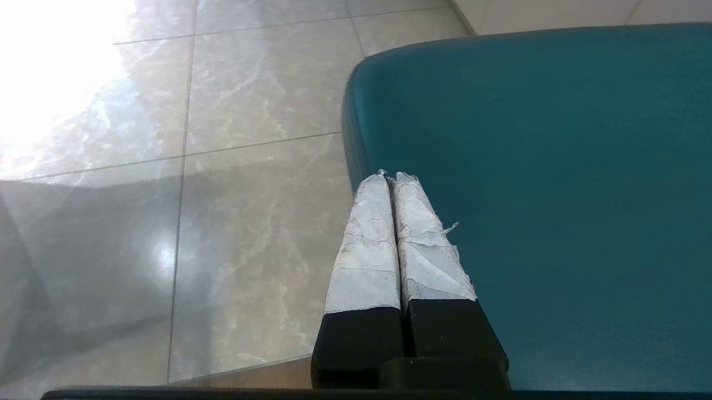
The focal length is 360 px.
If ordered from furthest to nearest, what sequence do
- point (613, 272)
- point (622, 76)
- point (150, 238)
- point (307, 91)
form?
point (307, 91) → point (150, 238) → point (622, 76) → point (613, 272)

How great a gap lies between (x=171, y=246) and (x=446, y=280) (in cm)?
95.7

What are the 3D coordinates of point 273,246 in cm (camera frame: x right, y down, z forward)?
(-21.0, 11.0, 91.0)

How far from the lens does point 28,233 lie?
91.3cm

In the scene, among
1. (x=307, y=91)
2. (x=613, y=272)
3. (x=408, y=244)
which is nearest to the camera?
(x=408, y=244)

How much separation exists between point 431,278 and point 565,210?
0.185m

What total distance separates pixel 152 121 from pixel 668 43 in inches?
49.07

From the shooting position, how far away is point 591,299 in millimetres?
202

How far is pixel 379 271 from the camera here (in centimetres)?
9.2

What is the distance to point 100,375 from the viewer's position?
0.738 m

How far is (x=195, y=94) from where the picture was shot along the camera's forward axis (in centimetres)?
121.1

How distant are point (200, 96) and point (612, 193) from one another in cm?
124.1

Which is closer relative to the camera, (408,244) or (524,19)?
(408,244)

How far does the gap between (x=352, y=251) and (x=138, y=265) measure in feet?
3.118

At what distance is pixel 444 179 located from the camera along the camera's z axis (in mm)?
246

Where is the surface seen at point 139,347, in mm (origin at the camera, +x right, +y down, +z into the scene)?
(-472, 314, 773)

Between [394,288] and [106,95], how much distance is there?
1.449 m

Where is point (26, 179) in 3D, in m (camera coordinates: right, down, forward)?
(-0.932, -0.066, 1.004)

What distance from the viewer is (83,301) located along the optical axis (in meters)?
0.825

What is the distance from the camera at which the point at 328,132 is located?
113.1 centimetres

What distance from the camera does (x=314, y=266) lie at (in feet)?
2.900

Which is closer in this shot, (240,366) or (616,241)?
(616,241)

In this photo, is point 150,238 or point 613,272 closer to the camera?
point 613,272
